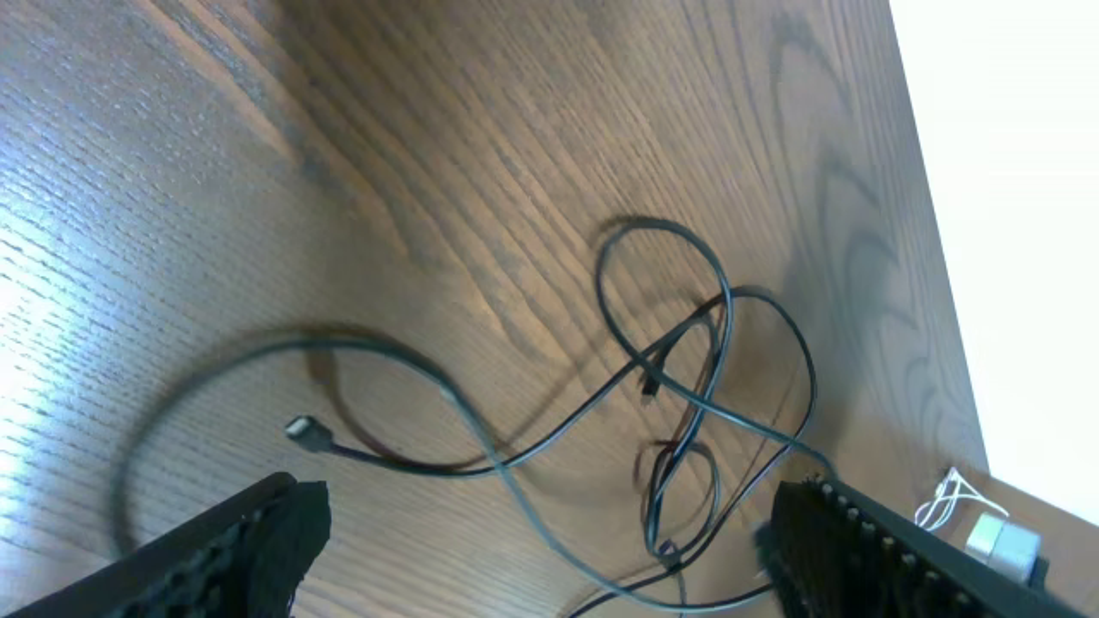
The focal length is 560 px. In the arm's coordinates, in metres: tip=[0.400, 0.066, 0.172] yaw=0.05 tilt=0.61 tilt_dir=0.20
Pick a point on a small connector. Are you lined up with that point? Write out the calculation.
Small connector: at (306, 430)
Where the gripper would land if lowered straight down: (308, 258)
Offset right in the image ≈ -0.012 m
Offset up in the image ≈ -0.081 m
Image right, in the arm's axes = (cos(yaw), sin(yaw)) = (cos(0.05), sin(0.05)) = (0.999, 0.050)
Image up, in the arm's axes = (-sin(yaw), cos(yaw)) = (-0.050, 0.999)
Move = offset right × image right + offset up × image up = -0.012 × (0.999, 0.050) + (-0.081) × (-0.050, 0.999) = (-0.008, -0.082) m
New position = tip + move = (0.400, 0.066) + (-0.008, -0.082) = (0.392, -0.016) m
Distance to move = √((-0.008)² + (-0.082)²) = 0.082 m
Lined up (within 0.02 m)? 0.082 ≥ 0.02, so no
